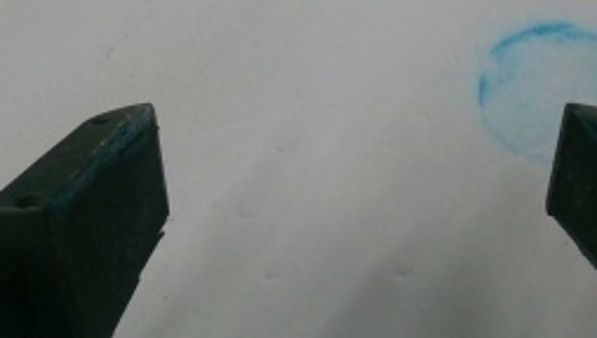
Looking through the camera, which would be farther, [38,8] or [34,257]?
[38,8]

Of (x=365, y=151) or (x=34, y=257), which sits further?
(x=365, y=151)

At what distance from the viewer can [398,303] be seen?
0.13m

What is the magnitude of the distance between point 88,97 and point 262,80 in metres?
0.07

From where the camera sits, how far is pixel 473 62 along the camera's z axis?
0.505ft

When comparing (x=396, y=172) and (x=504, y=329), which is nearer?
(x=504, y=329)

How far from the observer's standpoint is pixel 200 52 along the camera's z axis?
0.20 m

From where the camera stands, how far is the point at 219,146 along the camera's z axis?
0.555 ft

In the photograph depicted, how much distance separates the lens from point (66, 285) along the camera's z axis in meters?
0.07

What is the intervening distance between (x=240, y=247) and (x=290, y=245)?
1.5cm

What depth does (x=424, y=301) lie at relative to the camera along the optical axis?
12.4cm

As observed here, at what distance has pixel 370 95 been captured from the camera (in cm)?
16.0

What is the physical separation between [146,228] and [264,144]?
70 millimetres

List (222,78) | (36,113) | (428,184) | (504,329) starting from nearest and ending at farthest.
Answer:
1. (504,329)
2. (428,184)
3. (222,78)
4. (36,113)

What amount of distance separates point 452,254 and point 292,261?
0.04 m

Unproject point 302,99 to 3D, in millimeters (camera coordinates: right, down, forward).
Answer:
(1, -23, 168)

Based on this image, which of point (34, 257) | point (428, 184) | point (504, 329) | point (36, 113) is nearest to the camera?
point (34, 257)

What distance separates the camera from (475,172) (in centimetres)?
13.7

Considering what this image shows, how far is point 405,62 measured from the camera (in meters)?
0.16

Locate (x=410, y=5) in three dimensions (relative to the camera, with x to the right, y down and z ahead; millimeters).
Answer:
(39, -56, 174)

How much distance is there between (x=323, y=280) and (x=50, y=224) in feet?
0.26

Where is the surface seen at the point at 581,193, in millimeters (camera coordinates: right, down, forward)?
(51, 4, 89)
